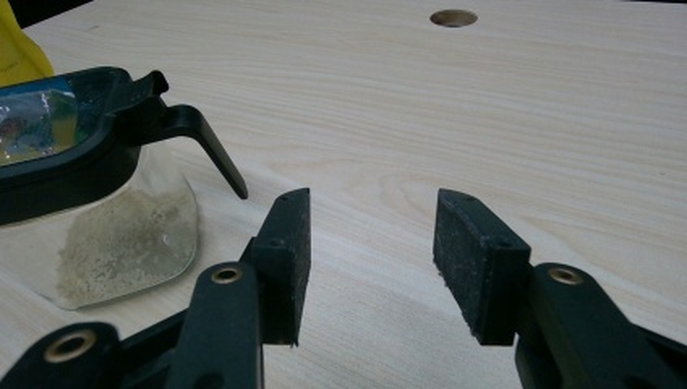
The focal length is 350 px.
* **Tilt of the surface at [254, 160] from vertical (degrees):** 90°
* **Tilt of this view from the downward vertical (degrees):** 43°
